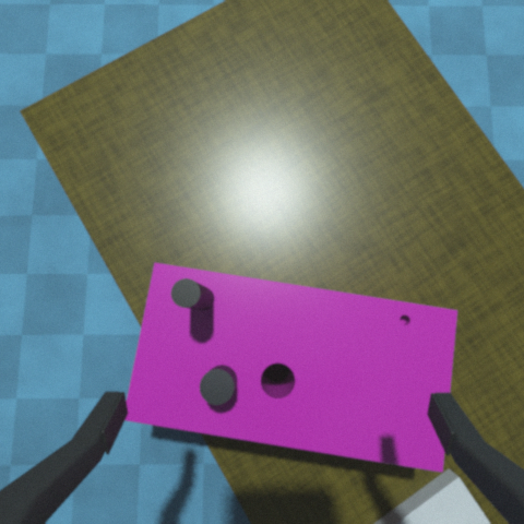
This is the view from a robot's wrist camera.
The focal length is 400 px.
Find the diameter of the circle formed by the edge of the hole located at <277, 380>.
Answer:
19 millimeters
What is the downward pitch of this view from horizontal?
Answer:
82 degrees
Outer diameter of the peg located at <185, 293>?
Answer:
13 millimeters
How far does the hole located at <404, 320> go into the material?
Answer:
7 millimeters
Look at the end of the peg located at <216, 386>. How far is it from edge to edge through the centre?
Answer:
18 millimeters
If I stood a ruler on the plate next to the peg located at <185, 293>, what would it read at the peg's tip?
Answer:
47 millimeters
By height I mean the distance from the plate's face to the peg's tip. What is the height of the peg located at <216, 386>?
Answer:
21 millimeters
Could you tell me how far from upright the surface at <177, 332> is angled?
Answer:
90 degrees
